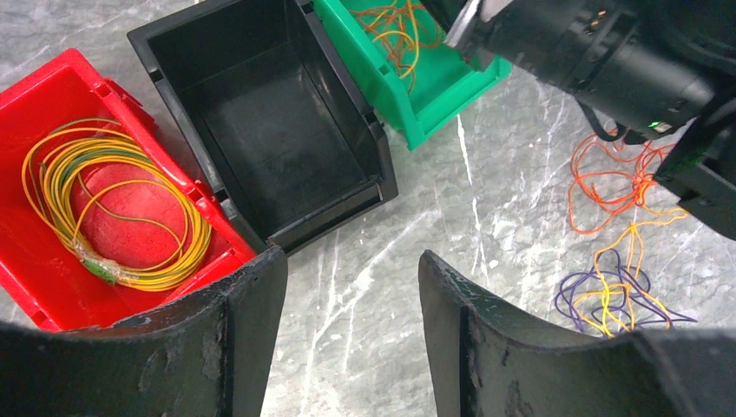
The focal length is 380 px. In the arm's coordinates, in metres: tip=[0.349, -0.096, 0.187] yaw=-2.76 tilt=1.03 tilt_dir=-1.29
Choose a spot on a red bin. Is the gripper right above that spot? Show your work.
Red bin: pixel (61, 87)
Spot straight below the gripper: (327, 258)
Gap right in the image ≈ -0.180 m
Gap up in the image ≈ 0.108 m
Image right, in the arm's axes = (cos(yaw), sin(yaw)) = (cos(-2.76), sin(-2.76)) = (-0.928, -0.372)
Image up, in the arm's axes = (-sin(yaw), cos(yaw)) = (0.372, -0.928)
Move = gap right * image right + gap up * image up = -0.180 * (-0.928, -0.372) + 0.108 * (0.372, -0.928) = (0.207, -0.033) m
New position = tip + move = (0.349, -0.096) + (0.207, -0.033) = (0.556, -0.129) m
Distance to move = sqrt(0.207^2 + (-0.033)^2) = 0.210 m
Lined up (within 0.02 m)? 0.210 >= 0.02, so no
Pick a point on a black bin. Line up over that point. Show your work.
Black bin: pixel (260, 122)
Spot straight below the gripper: (327, 258)
Gap right in the image ≈ -0.061 m
Gap up in the image ≈ 0.117 m
Image right, in the arm's axes = (cos(yaw), sin(yaw)) = (cos(-2.76), sin(-2.76)) = (-0.928, -0.372)
Image up, in the arm's axes = (-sin(yaw), cos(yaw)) = (0.372, -0.928)
Move = gap right * image right + gap up * image up = -0.061 * (-0.928, -0.372) + 0.117 * (0.372, -0.928) = (0.100, -0.086) m
New position = tip + move = (0.349, -0.096) + (0.100, -0.086) = (0.449, -0.182) m
Distance to move = sqrt(0.100^2 + (-0.086)^2) = 0.132 m
Already lined up (within 0.02 m)? 0.132 >= 0.02, so no
